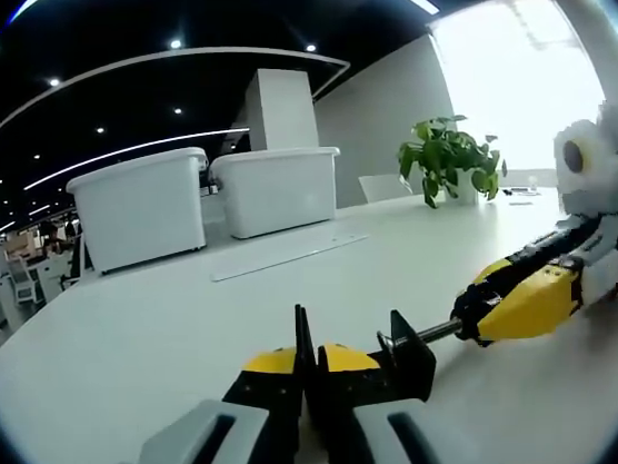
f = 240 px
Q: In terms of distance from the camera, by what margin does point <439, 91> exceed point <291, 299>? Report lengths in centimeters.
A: 172.6 cm
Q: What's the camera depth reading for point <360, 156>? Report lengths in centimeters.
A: 349.3 cm
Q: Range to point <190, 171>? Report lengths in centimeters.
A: 55.7 cm
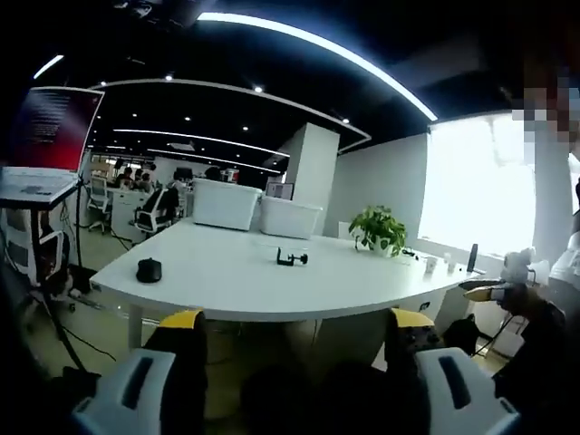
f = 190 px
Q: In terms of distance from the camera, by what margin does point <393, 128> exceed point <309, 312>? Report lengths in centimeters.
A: 267.0 cm
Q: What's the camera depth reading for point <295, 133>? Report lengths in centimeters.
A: 390.9 cm
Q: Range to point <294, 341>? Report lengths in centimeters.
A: 123.6 cm
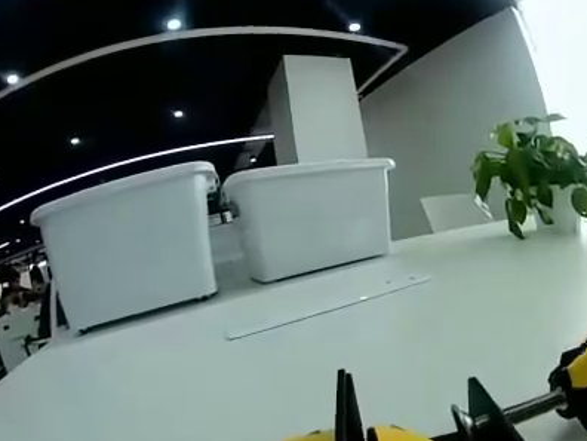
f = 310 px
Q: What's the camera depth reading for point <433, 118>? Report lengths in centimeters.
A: 311.7 cm
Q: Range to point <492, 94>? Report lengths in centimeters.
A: 226.6 cm
